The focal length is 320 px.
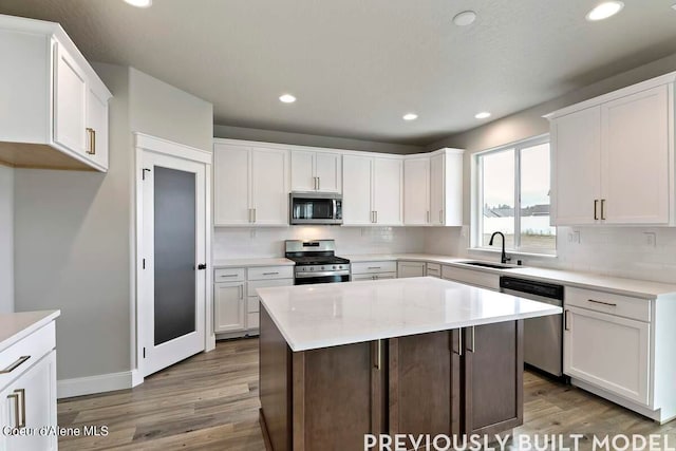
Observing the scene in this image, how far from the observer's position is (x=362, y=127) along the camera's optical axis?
14.4 feet

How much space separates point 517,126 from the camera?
375 cm

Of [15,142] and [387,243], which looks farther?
[387,243]

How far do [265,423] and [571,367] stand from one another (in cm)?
246

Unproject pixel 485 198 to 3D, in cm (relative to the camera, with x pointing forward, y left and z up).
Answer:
(439, -203, 38)

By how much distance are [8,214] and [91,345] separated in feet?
3.78

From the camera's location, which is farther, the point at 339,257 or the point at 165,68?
the point at 339,257

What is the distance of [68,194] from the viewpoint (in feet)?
8.17

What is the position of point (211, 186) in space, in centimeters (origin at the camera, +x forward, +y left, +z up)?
(359, 142, 44)

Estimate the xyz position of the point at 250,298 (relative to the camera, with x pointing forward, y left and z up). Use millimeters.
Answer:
(3834, 1046, -875)

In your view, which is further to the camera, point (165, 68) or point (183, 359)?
point (183, 359)

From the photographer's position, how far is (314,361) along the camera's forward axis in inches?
58.3

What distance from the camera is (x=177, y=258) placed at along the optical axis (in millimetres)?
3135

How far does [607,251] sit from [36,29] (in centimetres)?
435

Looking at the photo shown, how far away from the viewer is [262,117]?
13.0ft

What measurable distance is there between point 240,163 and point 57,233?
2.01 meters

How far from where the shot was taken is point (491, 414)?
186 centimetres

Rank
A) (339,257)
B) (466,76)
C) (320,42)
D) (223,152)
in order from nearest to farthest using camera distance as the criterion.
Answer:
1. (320,42)
2. (466,76)
3. (223,152)
4. (339,257)

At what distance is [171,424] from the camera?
7.22 ft

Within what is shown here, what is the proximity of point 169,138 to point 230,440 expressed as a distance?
101 inches

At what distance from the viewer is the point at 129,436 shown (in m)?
2.07

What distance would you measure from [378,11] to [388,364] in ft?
6.71

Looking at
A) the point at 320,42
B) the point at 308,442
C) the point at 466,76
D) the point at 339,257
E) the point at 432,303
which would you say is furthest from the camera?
the point at 339,257
